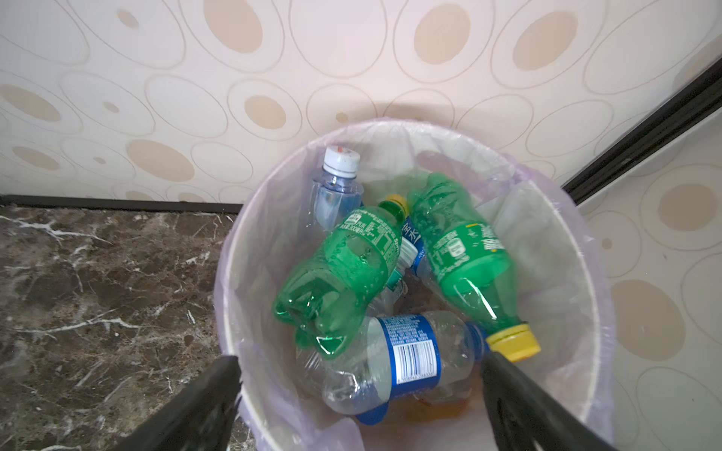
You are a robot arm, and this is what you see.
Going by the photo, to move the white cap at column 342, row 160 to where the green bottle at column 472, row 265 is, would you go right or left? right
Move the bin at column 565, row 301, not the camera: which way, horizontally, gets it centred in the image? left
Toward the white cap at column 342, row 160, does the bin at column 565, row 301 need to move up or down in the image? up
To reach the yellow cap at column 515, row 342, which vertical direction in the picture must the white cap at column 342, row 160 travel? down
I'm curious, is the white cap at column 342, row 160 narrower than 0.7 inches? no
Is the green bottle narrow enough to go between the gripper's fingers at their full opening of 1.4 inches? no
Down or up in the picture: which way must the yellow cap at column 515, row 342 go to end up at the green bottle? up
